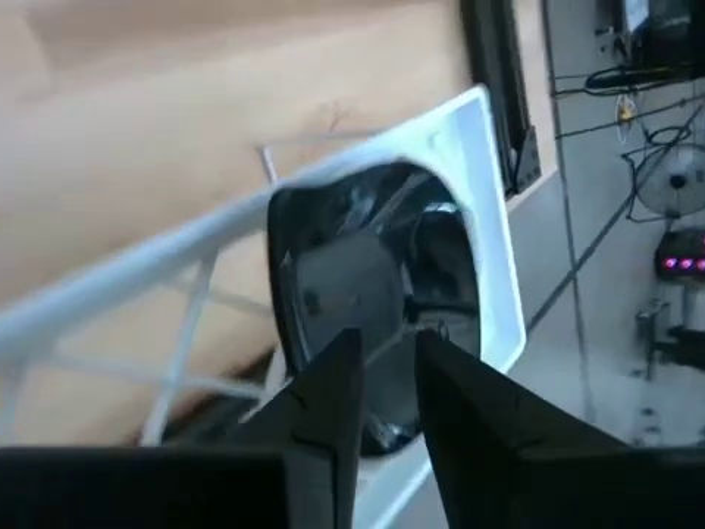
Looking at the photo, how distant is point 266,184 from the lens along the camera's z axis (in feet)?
1.042

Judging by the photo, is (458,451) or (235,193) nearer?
(458,451)

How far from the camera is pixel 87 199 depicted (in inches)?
9.44

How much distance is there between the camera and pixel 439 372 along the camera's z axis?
0.280ft

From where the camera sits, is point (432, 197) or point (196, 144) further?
point (196, 144)

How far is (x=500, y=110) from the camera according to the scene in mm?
500

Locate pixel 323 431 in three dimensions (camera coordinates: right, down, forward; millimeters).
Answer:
(-4, 22, 62)

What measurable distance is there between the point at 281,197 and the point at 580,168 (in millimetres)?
3160

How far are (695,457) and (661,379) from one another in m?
4.960

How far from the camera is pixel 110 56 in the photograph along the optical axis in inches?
9.56

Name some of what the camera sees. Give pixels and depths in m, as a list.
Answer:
- plate (373, 272): 0.149 m

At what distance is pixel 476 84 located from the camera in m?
0.489

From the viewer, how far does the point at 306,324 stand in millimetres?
127

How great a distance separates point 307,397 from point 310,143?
0.291 m

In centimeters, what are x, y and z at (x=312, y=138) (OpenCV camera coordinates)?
(-2.9, -9.0, 34.3)

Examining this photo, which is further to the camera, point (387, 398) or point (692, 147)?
point (692, 147)

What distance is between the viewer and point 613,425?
11.938 ft

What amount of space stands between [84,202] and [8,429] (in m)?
0.115
